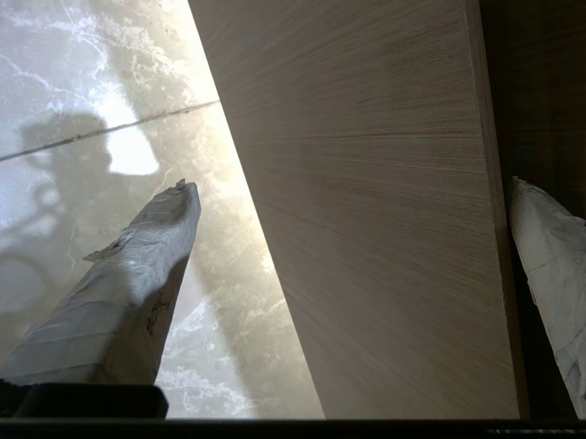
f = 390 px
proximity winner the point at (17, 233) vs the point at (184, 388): the point at (17, 233)
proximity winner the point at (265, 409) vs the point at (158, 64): the point at (158, 64)
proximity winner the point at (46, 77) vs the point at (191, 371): the point at (46, 77)
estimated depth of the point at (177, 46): 47 centimeters
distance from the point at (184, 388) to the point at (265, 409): 13 centimeters
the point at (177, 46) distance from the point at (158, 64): 3 centimeters
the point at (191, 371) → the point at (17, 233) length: 28 centimeters
